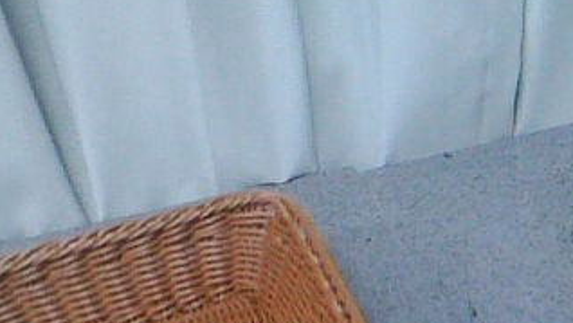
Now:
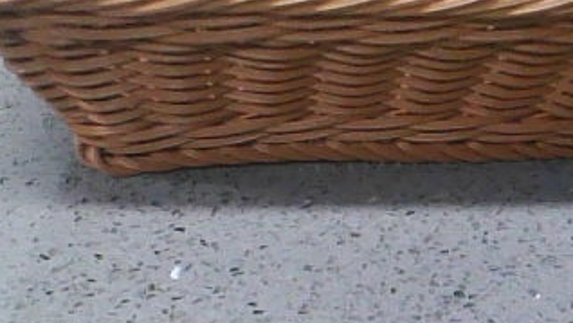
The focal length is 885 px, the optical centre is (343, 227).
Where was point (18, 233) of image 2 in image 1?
out of view
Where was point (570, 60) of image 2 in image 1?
out of view
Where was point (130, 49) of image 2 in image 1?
out of view
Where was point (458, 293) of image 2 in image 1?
out of view
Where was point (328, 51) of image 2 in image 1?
out of view
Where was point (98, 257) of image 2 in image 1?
out of view
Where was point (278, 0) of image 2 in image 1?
out of view
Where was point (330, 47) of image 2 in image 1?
out of view
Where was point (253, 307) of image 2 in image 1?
out of view
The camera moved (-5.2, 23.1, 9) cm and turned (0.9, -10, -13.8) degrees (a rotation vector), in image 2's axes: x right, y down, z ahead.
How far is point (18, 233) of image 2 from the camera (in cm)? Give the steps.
Same point in image 1: out of view, so can't triangulate
Depth ≈ 22.7 cm
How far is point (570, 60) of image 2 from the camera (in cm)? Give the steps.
Same point in image 1: out of view, so can't triangulate
Depth ≈ 21.9 cm
